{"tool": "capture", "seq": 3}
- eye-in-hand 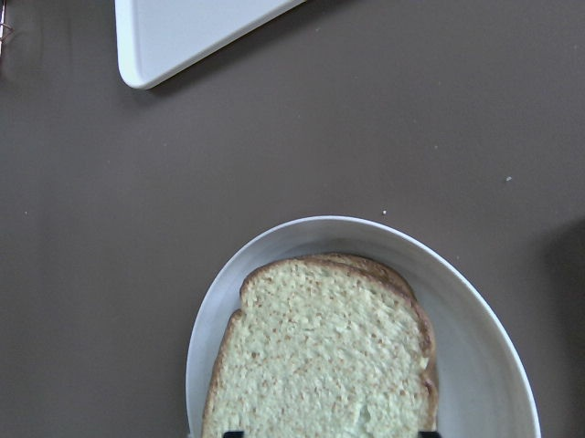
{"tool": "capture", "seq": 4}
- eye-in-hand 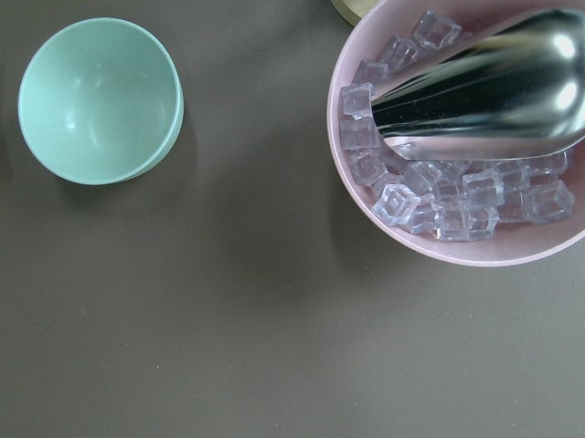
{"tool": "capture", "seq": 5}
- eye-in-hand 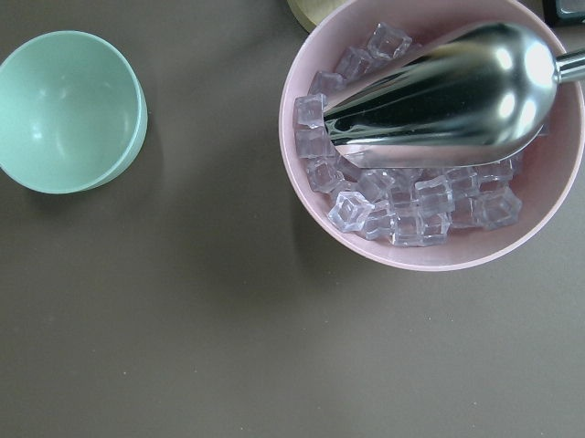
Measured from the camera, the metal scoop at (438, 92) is 273 mm away.
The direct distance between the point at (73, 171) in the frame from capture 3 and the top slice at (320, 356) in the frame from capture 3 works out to 324 mm.
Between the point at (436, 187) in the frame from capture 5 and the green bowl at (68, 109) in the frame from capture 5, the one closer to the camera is the point at (436, 187) in the frame from capture 5.
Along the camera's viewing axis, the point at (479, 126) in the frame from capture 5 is 268 mm out.
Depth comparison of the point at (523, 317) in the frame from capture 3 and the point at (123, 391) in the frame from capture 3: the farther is the point at (123, 391) in the frame from capture 3.
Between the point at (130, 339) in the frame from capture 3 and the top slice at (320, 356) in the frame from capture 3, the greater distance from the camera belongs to the point at (130, 339) in the frame from capture 3.
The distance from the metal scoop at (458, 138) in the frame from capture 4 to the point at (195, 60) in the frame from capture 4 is 245 mm.
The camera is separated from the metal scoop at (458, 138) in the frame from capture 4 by 276 mm.
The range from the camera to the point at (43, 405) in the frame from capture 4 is 382 mm.
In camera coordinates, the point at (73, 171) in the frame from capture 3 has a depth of 417 mm.
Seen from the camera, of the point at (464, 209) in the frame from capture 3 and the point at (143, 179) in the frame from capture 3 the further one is the point at (143, 179) in the frame from capture 3.
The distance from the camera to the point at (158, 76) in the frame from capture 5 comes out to 396 mm.
